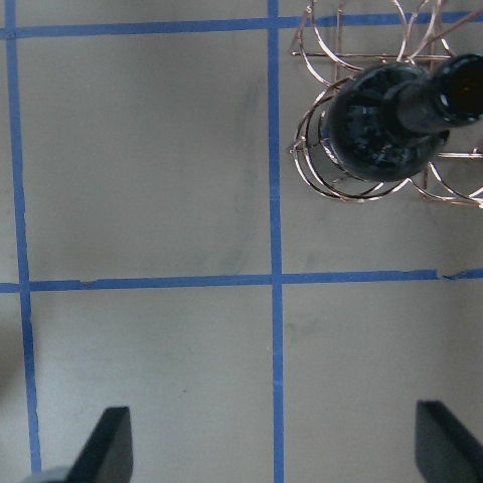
Q: To line the hand up with the bottle located at (390, 118), how far left or right, and how far up or down? Measure in millimetres. Format: JSON Count right and down as positive.
A: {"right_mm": 70, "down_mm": -116}
Q: I need the approach-axis distance from the fingertips to the bottle located at (390, 118). Measure in millimetres. Format: JSON
A: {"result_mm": 98}
